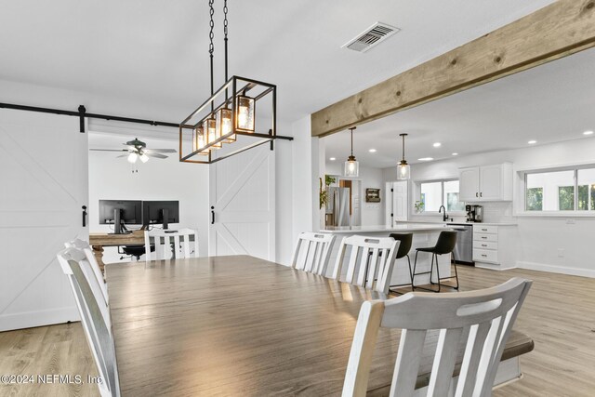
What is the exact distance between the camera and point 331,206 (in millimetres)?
8859

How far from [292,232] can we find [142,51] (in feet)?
9.67

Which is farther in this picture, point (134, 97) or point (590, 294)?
point (590, 294)

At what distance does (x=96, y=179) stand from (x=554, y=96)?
739cm

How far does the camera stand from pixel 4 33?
8.19 feet

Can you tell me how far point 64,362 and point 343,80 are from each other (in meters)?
3.29

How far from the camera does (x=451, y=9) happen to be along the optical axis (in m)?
2.20

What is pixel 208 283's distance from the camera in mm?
1905

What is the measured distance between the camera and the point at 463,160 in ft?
25.9

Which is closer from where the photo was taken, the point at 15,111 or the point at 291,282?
the point at 291,282

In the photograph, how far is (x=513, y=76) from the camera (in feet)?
10.8

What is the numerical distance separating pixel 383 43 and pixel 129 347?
2544mm

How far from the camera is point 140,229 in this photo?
20.4 ft

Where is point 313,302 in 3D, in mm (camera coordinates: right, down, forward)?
(68, 433, 1465)

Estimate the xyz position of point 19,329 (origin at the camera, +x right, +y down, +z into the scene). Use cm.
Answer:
(-268, 126, 340)

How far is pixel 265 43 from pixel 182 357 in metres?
2.33

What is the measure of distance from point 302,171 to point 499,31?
2.82 meters

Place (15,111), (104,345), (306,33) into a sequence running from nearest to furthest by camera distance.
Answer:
1. (104,345)
2. (306,33)
3. (15,111)

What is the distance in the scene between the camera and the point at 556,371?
7.94 feet

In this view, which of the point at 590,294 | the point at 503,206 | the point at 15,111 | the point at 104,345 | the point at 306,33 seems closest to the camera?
the point at 104,345

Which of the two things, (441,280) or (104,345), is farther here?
(441,280)

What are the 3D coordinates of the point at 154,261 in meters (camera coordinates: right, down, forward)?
(-1.08, 0.48, 2.67)

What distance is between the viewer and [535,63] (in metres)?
2.19
